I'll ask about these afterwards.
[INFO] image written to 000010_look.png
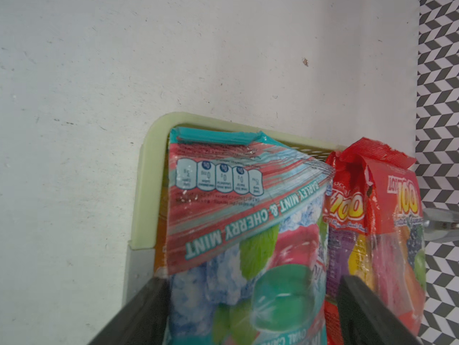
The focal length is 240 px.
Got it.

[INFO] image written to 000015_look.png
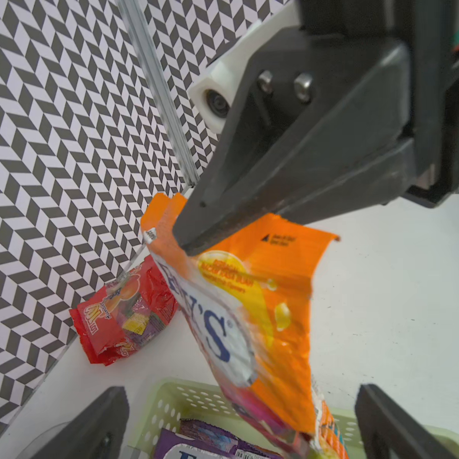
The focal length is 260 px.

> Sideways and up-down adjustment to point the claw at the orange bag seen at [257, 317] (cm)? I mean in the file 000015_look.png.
right 0.8 and up 3.6
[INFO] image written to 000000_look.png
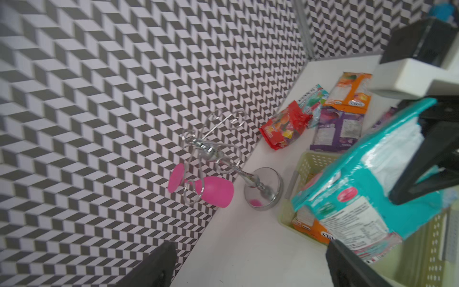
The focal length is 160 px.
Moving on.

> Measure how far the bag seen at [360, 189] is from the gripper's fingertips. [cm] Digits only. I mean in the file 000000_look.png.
13.3
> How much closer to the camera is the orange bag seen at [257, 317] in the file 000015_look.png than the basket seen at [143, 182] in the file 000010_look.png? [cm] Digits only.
3.9
